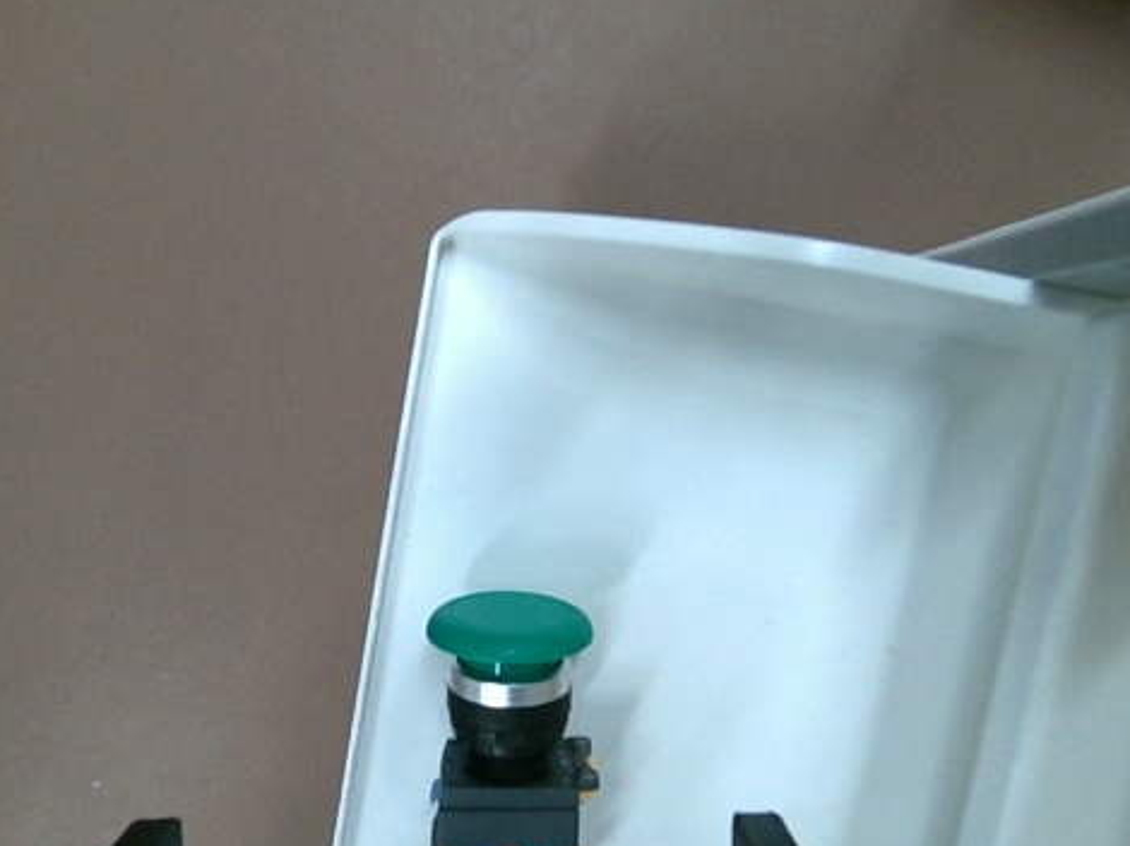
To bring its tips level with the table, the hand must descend 165 mm.
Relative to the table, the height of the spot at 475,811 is 112 mm.
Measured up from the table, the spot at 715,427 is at 72 mm.
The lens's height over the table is 318 mm.
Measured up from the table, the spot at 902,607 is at 78 mm.
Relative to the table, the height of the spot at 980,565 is 87 mm.
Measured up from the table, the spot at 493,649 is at 114 mm.
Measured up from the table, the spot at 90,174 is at 0 mm.
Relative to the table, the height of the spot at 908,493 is 76 mm.
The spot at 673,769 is 71 mm above the table.
